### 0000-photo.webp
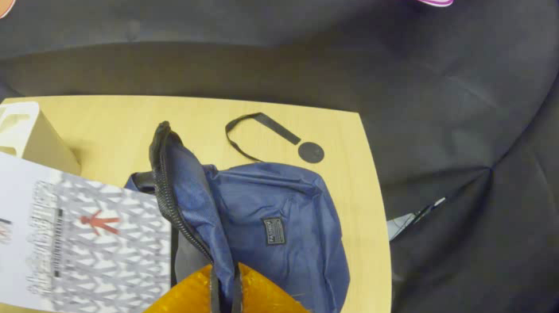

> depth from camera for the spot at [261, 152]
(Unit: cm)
53.3 centimetres
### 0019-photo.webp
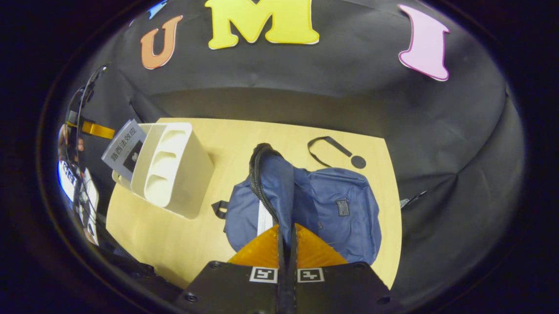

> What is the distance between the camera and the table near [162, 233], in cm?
36.6 centimetres
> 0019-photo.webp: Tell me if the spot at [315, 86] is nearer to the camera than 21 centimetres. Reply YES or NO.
NO
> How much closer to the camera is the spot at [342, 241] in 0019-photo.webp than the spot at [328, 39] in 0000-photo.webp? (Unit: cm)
14.8 centimetres
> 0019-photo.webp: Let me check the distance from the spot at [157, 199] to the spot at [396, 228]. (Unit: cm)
67.1 centimetres
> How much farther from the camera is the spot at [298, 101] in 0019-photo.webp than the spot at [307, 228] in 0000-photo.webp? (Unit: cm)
12.2 centimetres
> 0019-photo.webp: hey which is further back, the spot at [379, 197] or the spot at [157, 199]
The spot at [379, 197]
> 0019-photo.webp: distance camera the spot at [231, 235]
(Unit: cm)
35.8 centimetres
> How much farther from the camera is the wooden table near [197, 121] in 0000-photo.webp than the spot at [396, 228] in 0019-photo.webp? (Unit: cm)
21.6 centimetres
